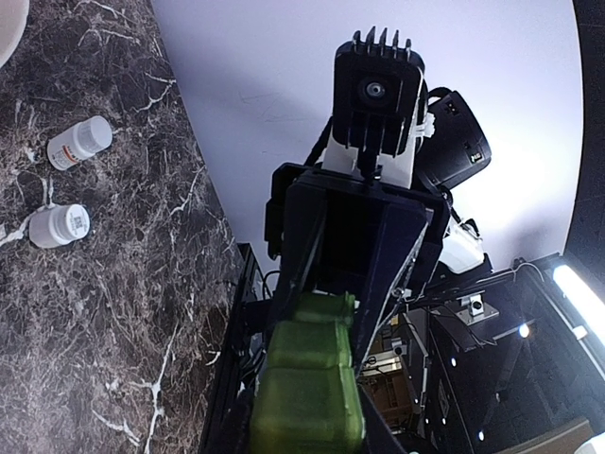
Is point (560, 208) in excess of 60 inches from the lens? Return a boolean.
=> false
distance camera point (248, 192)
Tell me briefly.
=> I'd say 28.4 inches.
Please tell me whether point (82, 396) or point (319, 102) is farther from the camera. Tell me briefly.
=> I'd go with point (319, 102).
